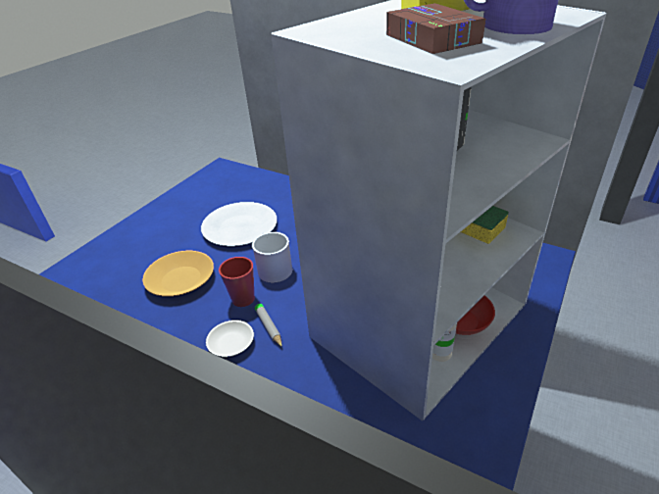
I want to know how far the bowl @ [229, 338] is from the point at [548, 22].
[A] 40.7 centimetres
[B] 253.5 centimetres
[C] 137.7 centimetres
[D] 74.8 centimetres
[D]
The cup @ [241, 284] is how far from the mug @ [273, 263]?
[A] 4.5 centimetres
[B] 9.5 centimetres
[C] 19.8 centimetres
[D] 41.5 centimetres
[B]
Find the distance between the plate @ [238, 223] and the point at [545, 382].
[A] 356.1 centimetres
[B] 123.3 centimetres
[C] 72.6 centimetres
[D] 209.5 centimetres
[B]
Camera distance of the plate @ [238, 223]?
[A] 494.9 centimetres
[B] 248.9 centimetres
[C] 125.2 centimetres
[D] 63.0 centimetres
[C]
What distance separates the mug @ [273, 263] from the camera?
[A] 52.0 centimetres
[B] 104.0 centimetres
[B]
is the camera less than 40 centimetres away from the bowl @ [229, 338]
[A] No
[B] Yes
[A]
